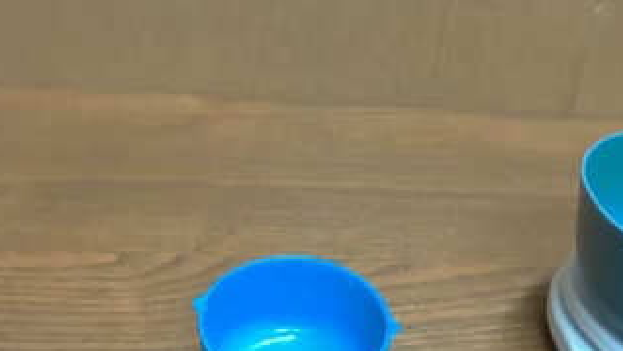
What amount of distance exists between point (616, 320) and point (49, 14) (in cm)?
51.5

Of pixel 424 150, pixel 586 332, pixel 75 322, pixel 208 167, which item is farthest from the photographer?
pixel 424 150

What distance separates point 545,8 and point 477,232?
268mm

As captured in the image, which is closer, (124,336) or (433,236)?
(124,336)

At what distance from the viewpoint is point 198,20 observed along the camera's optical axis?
58.3cm

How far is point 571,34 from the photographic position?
605 mm

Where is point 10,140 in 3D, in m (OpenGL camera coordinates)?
(-0.237, 0.028, -0.510)

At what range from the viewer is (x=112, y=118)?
55.8cm

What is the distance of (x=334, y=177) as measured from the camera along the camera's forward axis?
49.8 centimetres

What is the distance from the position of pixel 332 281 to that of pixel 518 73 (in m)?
0.390

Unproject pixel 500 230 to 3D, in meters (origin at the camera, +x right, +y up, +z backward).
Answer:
(0.135, -0.039, -0.448)

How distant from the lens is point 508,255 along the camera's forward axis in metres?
0.422

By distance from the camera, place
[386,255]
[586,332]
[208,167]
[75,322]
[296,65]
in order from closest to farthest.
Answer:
[586,332], [75,322], [386,255], [208,167], [296,65]

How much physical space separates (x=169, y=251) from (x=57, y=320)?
0.081m

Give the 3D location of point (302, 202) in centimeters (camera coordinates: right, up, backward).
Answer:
(-0.6, -2.0, -46.0)

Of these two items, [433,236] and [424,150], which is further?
[424,150]

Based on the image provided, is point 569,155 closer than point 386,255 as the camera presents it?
No

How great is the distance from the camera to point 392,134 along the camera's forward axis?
0.573 m

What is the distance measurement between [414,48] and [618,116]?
0.759ft

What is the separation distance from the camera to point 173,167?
49.1 centimetres

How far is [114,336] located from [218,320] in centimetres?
7.3

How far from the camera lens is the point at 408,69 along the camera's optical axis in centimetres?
61.5

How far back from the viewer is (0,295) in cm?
35.6
